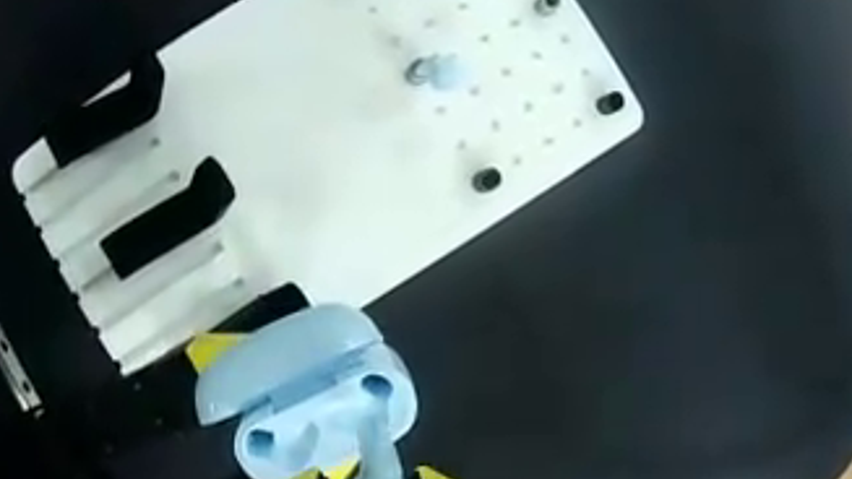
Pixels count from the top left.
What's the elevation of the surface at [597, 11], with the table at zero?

Approx. 0.0 cm.

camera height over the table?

Approx. 26.1 cm.

